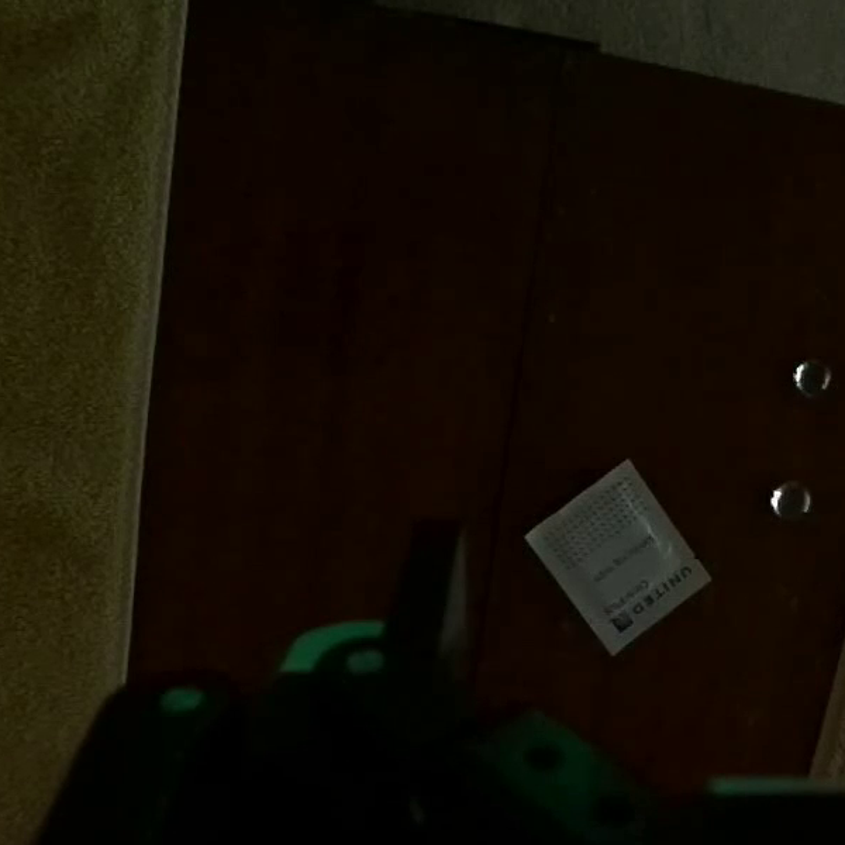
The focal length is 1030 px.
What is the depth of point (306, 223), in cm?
45.3
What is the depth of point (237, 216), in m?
0.45
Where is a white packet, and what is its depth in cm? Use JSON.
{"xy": [618, 555], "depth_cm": 51.4}
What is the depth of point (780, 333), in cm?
51.5
